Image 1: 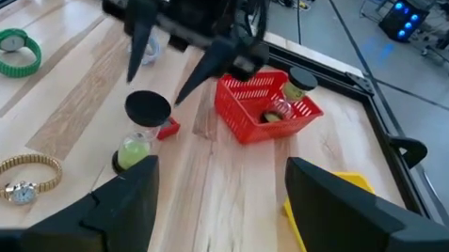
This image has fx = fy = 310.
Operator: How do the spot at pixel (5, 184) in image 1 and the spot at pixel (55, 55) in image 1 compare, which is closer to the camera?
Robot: The spot at pixel (5, 184) in image 1
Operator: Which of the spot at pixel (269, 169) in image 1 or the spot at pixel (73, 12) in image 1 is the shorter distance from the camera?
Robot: The spot at pixel (269, 169) in image 1
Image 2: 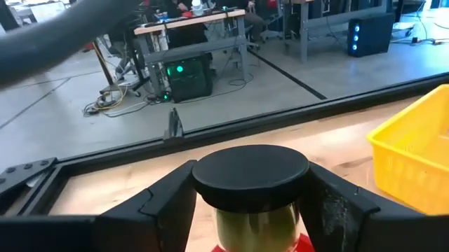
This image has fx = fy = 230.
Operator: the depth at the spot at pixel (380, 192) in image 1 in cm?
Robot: 51.5 cm
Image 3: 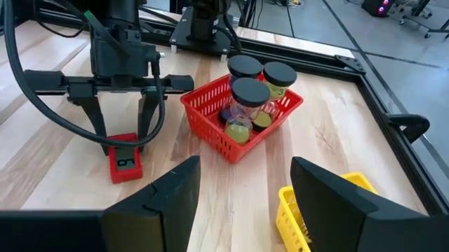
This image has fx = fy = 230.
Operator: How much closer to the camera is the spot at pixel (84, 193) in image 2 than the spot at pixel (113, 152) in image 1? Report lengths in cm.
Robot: 9.6 cm
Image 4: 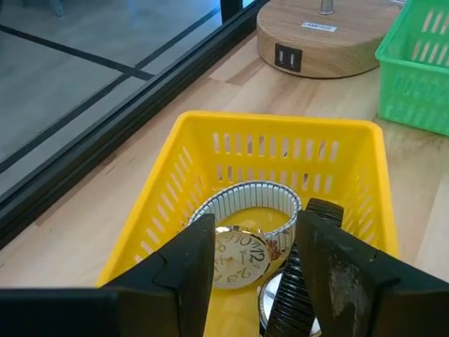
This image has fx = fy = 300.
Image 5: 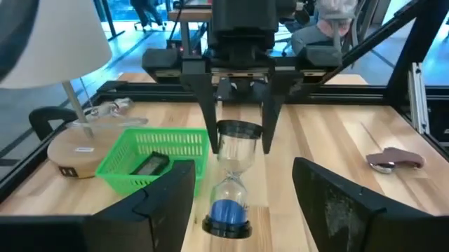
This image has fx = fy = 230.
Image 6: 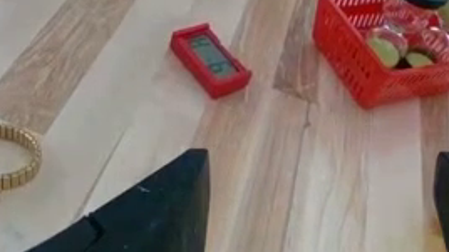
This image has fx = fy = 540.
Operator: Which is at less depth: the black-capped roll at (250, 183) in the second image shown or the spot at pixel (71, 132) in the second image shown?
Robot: The black-capped roll at (250, 183) in the second image shown
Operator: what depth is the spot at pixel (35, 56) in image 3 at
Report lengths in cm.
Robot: 39.6 cm
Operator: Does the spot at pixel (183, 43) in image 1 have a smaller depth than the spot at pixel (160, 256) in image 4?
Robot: No
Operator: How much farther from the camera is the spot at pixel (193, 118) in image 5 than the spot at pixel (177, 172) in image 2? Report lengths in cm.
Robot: 43.0 cm
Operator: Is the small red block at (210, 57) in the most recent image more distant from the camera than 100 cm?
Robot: No
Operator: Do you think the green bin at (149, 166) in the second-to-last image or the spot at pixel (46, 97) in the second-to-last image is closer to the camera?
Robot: The green bin at (149, 166) in the second-to-last image
